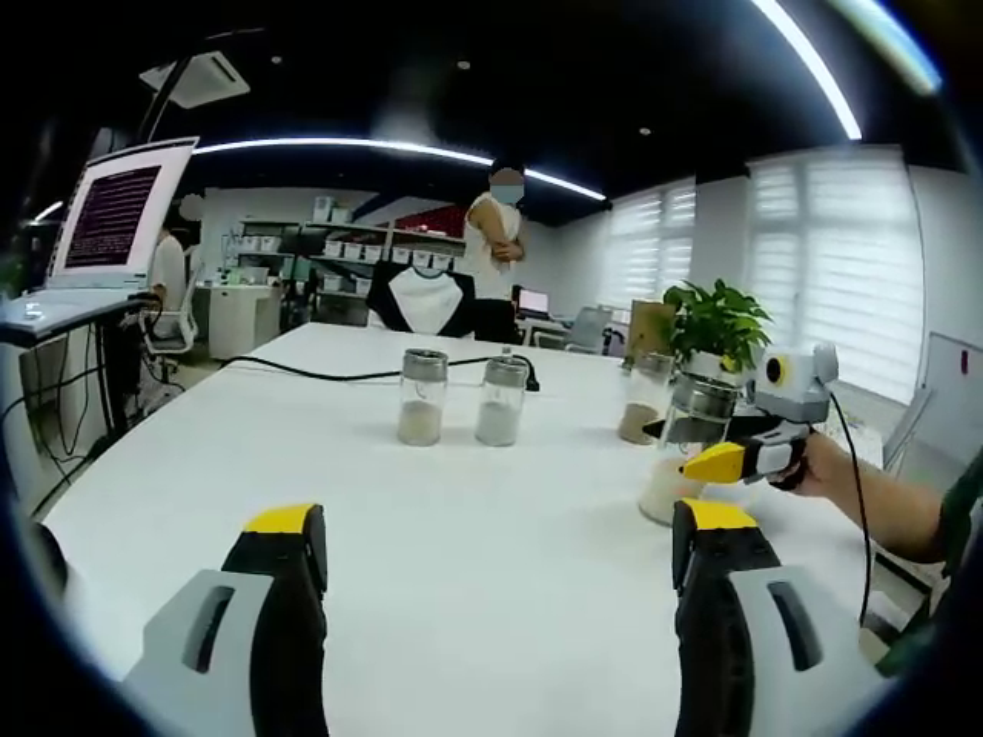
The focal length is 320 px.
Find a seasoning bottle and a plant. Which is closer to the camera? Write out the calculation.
Seasoning bottle: at (424, 367), depth ≈ 29.0 cm
Plant: at (718, 323), depth ≈ 78.6 cm
Depths: 29.0 < 78.6
Closer to the camera: seasoning bottle
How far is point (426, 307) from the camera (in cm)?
124.8
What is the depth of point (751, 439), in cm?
18.4
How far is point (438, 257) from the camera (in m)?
4.617
